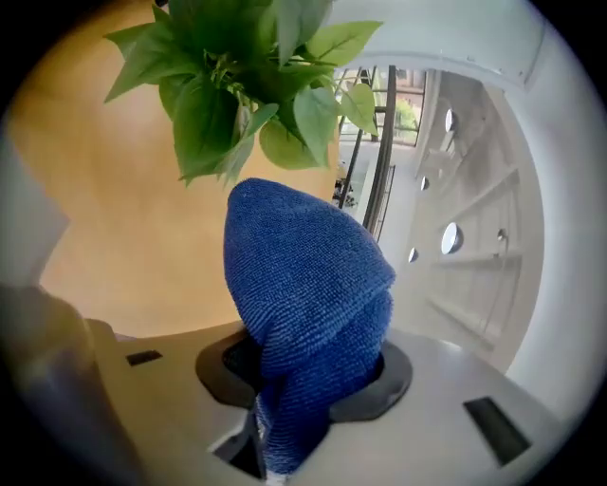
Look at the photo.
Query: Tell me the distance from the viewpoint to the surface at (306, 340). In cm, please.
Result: Somewhere near 6 cm.
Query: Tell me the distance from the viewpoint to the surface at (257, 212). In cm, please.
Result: Somewhere near 8 cm.
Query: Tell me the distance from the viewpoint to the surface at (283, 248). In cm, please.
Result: Somewhere near 7 cm.
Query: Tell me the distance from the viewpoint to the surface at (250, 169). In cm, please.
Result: Somewhere near 31 cm.
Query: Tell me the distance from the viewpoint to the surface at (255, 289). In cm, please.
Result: Somewhere near 7 cm.
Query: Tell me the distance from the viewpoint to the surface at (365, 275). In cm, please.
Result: Somewhere near 6 cm.
